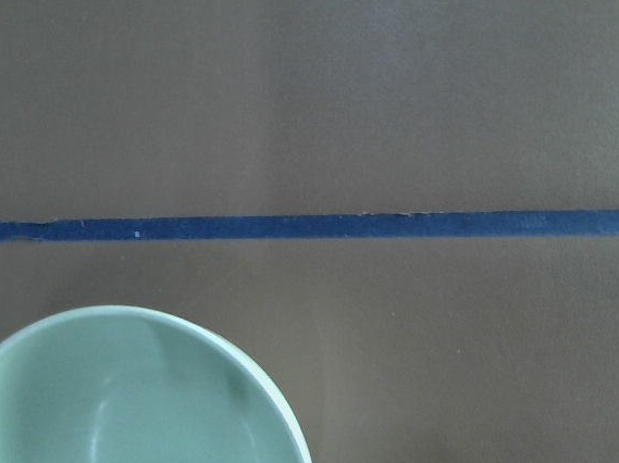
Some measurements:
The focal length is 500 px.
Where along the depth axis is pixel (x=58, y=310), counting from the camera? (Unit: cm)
22.5 cm
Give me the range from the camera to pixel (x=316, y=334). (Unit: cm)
20.8 cm
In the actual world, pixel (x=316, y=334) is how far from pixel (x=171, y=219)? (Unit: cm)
8.1 cm
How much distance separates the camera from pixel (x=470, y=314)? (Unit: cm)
20.0 cm
